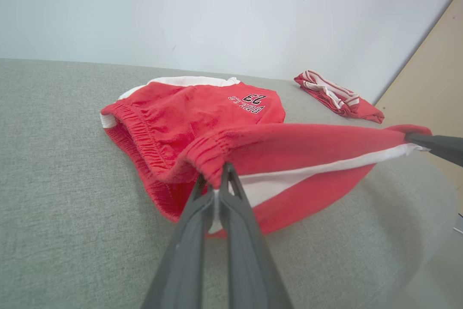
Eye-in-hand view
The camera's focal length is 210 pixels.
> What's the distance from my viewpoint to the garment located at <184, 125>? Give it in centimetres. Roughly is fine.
around 23 centimetres
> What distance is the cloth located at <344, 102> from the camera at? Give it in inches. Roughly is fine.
around 18 inches
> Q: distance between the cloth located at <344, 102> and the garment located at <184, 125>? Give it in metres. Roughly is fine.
around 0.41 metres
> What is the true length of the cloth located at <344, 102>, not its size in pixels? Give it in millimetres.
around 252 millimetres
